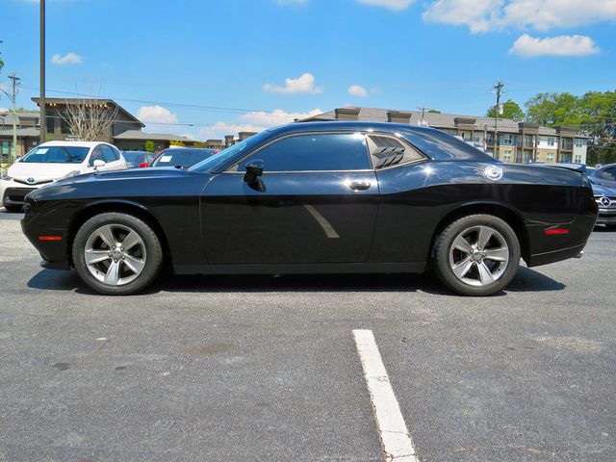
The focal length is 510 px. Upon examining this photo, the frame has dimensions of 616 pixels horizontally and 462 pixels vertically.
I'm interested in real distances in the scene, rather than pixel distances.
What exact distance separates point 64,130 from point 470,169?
185ft

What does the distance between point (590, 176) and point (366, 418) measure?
1161 centimetres

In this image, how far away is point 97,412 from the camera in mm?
2535

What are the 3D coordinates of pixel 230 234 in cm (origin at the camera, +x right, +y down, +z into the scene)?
(-66, 3, 441)

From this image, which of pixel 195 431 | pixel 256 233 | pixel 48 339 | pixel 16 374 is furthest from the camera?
pixel 256 233

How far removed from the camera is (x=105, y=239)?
4.47m

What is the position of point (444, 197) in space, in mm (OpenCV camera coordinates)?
(1194, -291, 4512)

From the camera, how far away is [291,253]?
4465 millimetres

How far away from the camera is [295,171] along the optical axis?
14.8 ft

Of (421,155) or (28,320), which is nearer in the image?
(28,320)

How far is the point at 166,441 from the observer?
2.29 meters

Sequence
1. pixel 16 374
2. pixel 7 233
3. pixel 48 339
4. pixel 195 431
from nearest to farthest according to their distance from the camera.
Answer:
pixel 195 431
pixel 16 374
pixel 48 339
pixel 7 233

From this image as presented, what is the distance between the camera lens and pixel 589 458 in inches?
85.5

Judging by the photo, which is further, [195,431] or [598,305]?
[598,305]

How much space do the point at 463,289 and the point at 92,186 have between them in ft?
11.2

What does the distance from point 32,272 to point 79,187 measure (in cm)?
153

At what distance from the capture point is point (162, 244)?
457cm

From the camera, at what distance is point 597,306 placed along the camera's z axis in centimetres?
446

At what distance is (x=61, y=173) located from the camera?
37.3ft

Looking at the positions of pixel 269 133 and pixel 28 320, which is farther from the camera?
pixel 269 133

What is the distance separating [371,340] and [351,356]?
0.33 metres

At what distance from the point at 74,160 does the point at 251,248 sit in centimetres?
925

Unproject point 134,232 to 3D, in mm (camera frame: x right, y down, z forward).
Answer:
(-1504, 12, 4457)
